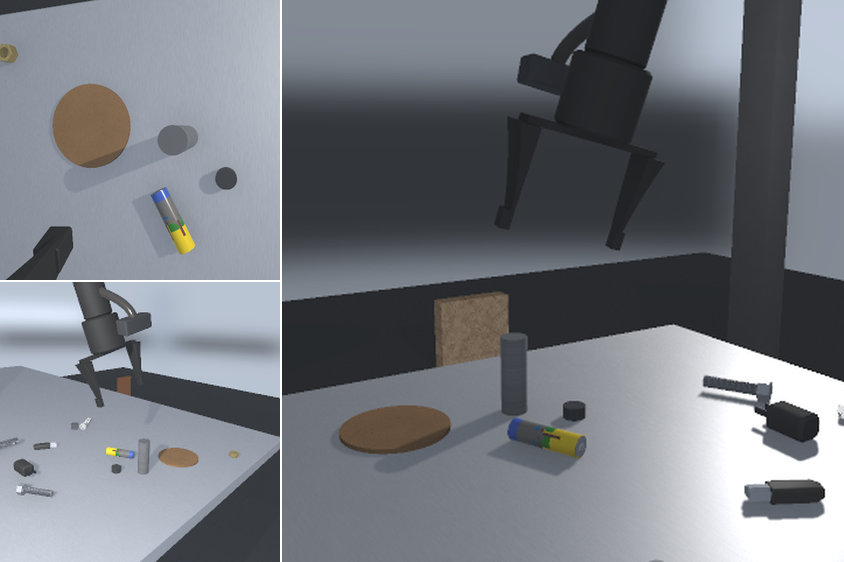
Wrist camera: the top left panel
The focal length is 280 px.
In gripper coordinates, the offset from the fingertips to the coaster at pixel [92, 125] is 90mm to the left, 15mm up and 191mm forward.
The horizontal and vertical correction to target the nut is 201mm to the left and 96mm up.
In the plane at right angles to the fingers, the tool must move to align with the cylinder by 0mm to the left and 21mm up.
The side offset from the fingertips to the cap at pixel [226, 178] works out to 49mm to the right.
